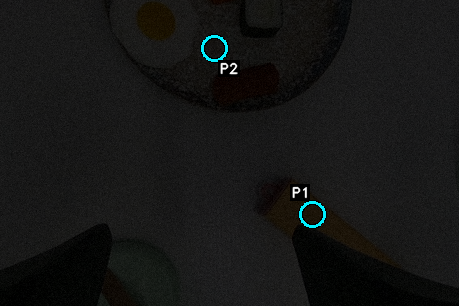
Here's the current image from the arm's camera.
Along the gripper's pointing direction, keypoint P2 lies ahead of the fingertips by 0.256 metres.
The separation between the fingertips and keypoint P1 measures 0.217 metres.
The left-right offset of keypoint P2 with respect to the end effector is 0.007 metres to the right.
